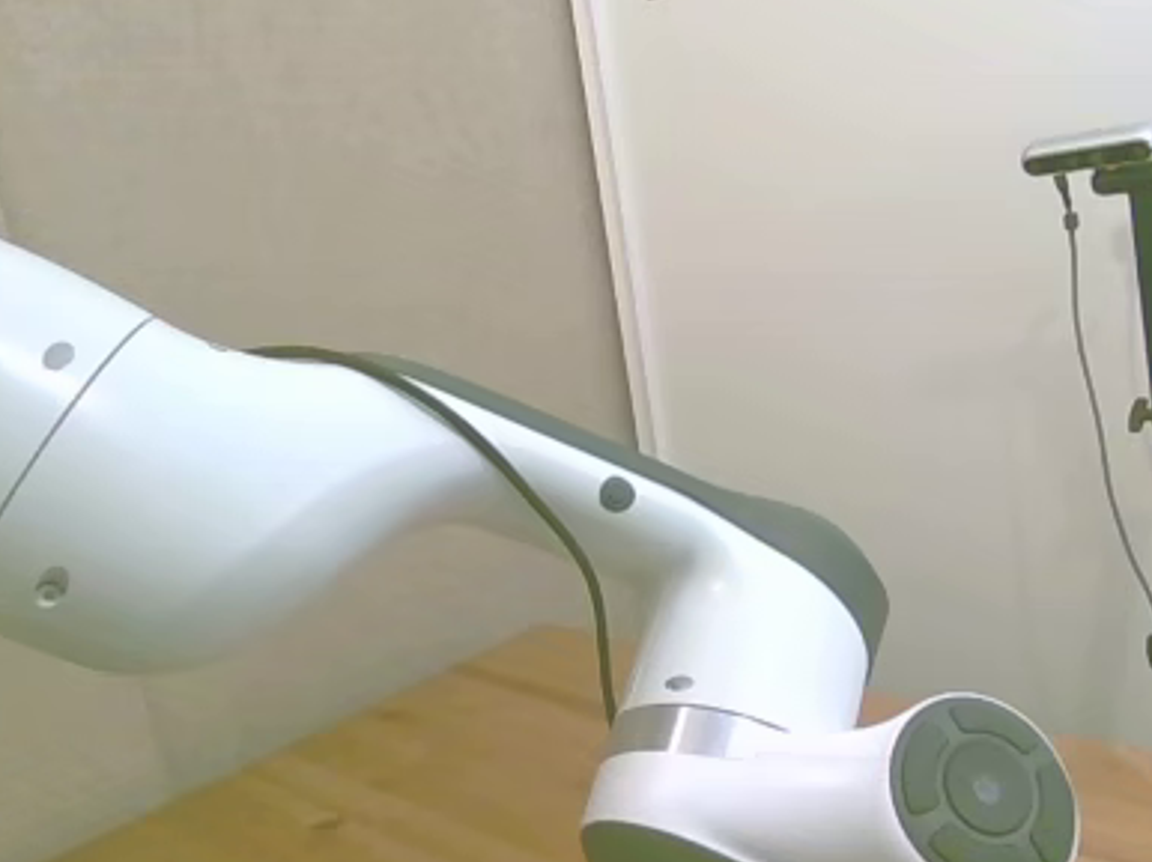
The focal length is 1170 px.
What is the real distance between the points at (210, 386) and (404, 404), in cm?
6.8
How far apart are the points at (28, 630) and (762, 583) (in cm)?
25.0
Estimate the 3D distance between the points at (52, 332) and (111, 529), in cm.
6.0
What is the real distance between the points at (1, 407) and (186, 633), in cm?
8.1
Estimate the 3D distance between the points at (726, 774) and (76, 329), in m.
0.251
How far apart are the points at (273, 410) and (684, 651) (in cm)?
17.6
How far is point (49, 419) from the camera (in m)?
0.325
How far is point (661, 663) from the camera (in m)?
0.455
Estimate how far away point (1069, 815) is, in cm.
40.0
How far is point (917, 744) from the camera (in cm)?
39.4
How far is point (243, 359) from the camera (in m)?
0.378
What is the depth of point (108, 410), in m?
0.330
